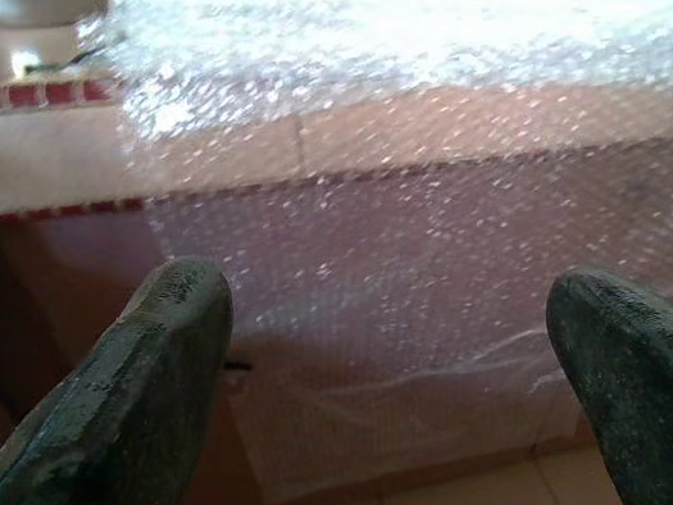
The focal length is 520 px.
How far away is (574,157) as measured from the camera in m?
0.374

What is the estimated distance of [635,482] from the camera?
72mm

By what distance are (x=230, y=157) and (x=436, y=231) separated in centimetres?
17.2

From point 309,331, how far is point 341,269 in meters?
0.080

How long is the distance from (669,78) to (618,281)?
0.326 m

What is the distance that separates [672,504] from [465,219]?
354mm

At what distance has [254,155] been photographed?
33.8cm

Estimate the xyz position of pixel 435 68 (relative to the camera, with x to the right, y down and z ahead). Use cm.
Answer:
(6.1, -11.3, 32.0)

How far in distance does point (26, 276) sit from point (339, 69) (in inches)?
11.56

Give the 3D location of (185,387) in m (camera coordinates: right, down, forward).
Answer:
(-0.022, 0.020, 0.077)

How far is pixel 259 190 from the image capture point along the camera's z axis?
1.184 feet

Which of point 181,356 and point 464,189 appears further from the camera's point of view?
point 464,189

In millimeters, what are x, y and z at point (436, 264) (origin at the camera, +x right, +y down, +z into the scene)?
(85, 11, 438)

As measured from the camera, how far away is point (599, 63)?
12.89 inches

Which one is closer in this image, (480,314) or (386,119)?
(386,119)

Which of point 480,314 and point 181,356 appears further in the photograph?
point 480,314

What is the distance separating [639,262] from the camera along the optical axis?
0.459m

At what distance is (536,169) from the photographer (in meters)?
0.379

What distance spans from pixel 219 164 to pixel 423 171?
140mm

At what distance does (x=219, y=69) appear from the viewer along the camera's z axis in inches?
12.19

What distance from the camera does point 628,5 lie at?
0.359m

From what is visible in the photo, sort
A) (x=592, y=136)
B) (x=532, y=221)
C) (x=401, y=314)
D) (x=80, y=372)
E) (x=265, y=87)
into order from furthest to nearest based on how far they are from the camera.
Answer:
(x=401, y=314) > (x=532, y=221) > (x=592, y=136) > (x=265, y=87) > (x=80, y=372)

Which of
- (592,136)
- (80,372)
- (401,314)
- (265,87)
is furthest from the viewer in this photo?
(401,314)
